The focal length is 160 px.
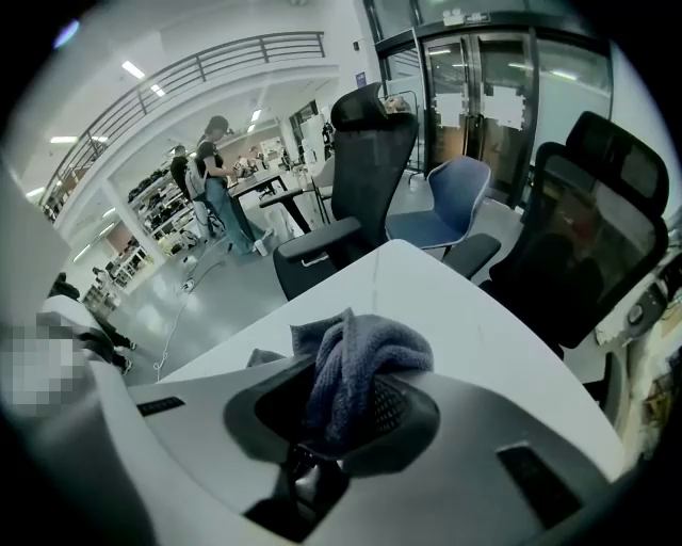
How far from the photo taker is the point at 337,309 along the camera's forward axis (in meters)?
0.246

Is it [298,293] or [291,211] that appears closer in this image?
[298,293]

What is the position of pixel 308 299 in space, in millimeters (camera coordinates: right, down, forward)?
(-49, 37, 270)

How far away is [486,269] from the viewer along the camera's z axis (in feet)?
3.335

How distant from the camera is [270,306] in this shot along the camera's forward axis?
51.79 inches

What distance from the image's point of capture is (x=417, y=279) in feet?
0.823

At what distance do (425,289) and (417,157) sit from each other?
137.13 inches

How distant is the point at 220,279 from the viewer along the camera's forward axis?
170.8 centimetres

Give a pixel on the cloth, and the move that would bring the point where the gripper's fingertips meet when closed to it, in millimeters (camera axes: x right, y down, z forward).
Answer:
(368, 348), offset (22, -19, -34)

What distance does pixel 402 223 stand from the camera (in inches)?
36.34

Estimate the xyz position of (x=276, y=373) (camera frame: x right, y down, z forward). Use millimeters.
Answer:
(-32, 51, 75)

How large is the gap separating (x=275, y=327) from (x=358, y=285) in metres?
0.154

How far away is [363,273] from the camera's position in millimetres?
284

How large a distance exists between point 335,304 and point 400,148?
1.730ft

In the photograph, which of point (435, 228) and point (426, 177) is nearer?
point (435, 228)

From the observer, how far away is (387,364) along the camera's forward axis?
0.072 m

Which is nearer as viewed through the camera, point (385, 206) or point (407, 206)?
point (385, 206)

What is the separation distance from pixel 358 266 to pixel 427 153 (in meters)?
3.278
